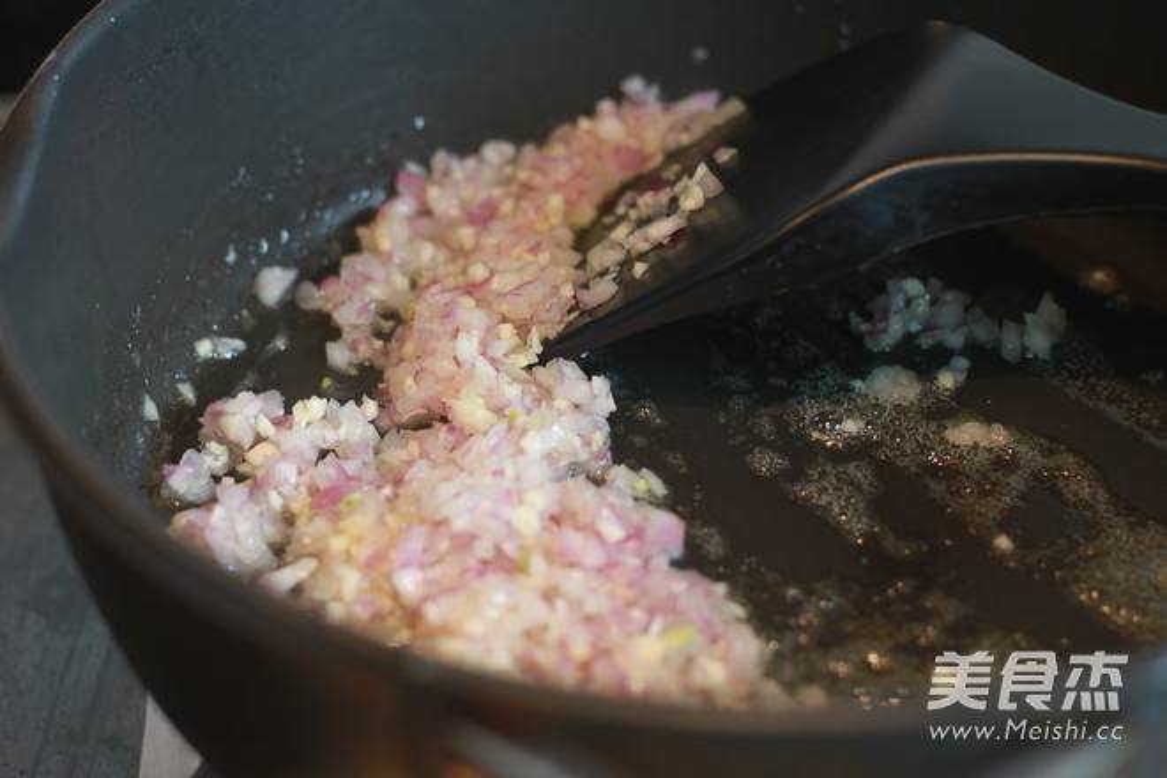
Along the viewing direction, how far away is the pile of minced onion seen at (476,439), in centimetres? 35.9 cm
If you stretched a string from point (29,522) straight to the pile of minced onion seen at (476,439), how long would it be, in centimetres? 13.0 cm
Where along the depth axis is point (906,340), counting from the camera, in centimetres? 40.8 cm
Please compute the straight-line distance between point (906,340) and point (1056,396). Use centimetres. 3.6 cm
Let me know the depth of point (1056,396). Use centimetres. 39.4 cm
